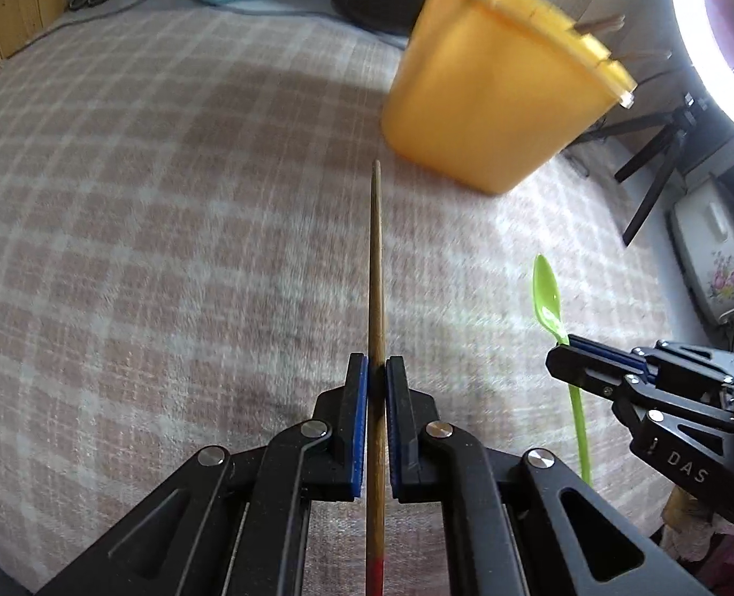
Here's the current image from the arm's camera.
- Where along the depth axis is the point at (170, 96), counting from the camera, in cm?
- 17.7 centimeters
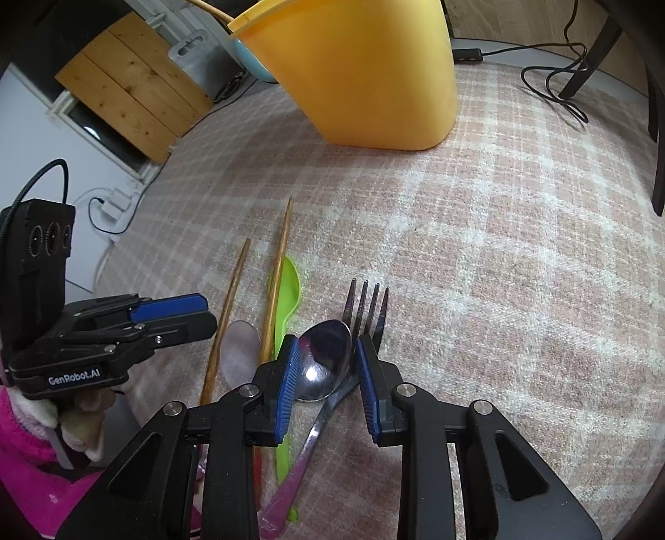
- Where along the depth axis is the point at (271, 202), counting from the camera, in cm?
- 21.2 centimeters
